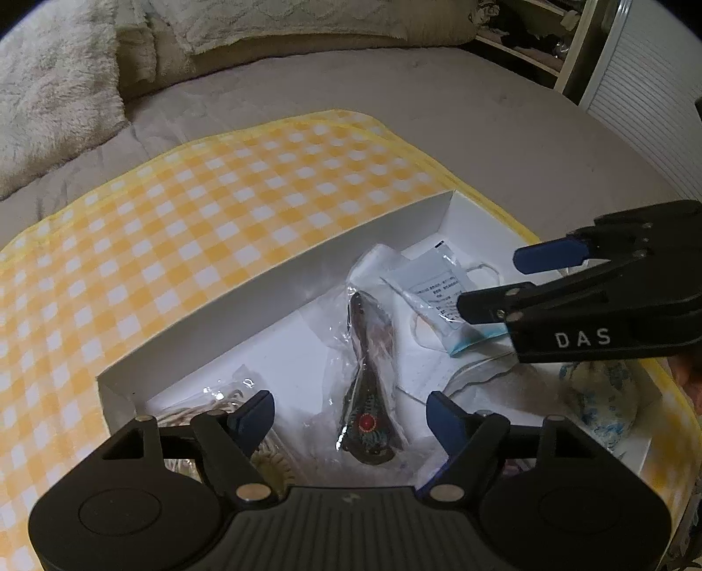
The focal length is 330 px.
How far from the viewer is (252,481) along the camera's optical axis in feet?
0.21

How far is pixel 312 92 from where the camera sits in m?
0.48

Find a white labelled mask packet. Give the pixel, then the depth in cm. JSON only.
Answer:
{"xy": [438, 290], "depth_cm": 24.4}

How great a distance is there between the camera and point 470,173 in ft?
1.26

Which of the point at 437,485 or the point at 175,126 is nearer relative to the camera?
the point at 437,485

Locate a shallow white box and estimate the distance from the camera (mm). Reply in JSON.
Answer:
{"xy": [263, 285], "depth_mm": 200}

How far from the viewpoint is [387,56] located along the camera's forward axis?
0.69m

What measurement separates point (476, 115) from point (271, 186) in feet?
1.55

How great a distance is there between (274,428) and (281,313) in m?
0.08

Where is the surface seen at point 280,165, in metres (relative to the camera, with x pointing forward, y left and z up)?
(0.337, 0.080, 0.176)

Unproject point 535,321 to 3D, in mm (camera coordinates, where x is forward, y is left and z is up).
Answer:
(96, -61, 0)

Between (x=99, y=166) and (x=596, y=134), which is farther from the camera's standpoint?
(x=596, y=134)

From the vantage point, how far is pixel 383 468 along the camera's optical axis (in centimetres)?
17.8

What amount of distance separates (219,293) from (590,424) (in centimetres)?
29.9

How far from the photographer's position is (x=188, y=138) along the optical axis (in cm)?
36.3

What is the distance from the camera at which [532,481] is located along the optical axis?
0.06 metres

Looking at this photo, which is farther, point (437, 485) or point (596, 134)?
point (596, 134)

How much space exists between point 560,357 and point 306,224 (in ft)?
0.81

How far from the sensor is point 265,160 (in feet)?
1.12

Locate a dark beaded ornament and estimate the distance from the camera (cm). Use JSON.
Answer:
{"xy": [368, 386], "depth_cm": 18.6}
